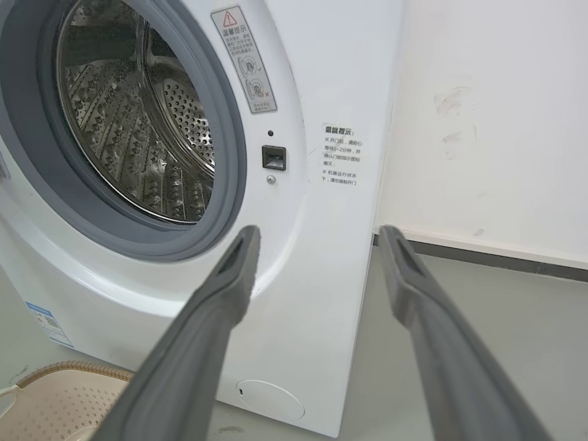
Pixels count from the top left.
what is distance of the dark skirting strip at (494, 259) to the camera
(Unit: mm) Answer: Somewhere near 857 mm.
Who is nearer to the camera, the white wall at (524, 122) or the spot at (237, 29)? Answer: The spot at (237, 29) is nearer.
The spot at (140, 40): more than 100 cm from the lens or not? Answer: No.
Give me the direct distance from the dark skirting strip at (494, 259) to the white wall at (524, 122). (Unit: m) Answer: It's about 0.400 m.
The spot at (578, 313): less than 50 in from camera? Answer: Yes.
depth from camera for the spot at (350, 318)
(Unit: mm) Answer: 332 mm from the camera.
